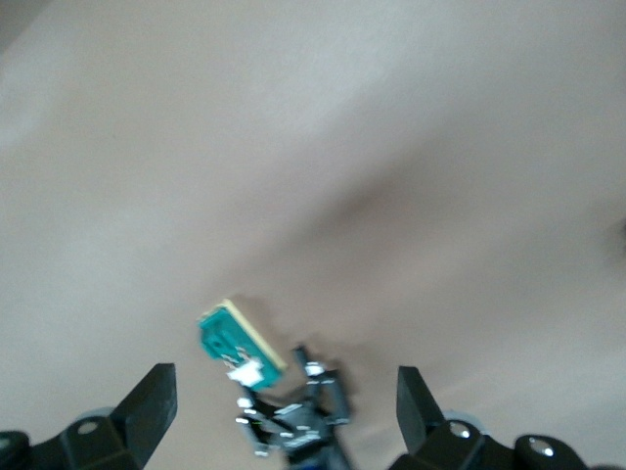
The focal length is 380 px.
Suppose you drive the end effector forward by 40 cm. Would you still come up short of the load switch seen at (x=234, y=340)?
no
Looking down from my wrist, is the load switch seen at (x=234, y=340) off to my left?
yes
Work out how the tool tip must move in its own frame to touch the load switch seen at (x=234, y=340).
left by 8.2 cm; down by 9.4 cm; forward by 27.2 cm
